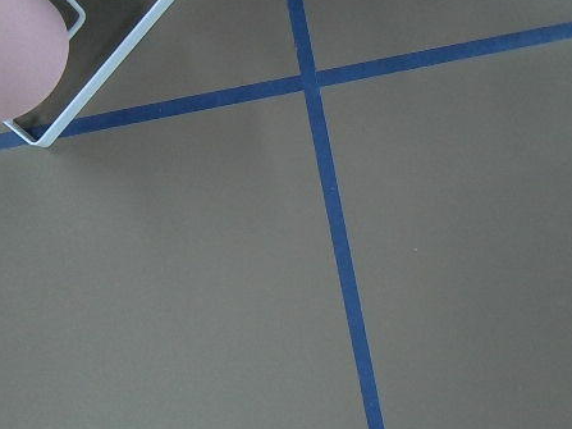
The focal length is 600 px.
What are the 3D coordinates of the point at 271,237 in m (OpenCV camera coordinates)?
(-0.009, 0.014, 0.374)

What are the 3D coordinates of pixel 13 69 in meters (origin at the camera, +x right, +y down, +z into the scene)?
(-0.132, -0.070, 0.300)

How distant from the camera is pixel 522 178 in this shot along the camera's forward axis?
36.3 centimetres

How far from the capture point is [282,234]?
1.225ft

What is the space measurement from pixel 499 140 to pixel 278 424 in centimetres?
22.6

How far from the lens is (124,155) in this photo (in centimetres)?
38.0

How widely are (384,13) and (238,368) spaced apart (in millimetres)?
239

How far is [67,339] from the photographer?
0.382 metres

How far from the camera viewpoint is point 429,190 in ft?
1.204

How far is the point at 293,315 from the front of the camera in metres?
0.373

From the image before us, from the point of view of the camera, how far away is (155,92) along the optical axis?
37.9 cm

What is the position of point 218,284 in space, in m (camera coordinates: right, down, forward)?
(-0.042, 0.044, 0.376)

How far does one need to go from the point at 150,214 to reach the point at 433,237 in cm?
17.7

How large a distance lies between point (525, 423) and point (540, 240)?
0.380 feet

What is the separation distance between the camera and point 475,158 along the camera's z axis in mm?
365

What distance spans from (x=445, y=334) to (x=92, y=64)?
277mm

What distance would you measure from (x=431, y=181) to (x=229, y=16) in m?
0.162

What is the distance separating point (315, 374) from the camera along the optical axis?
37.2 centimetres
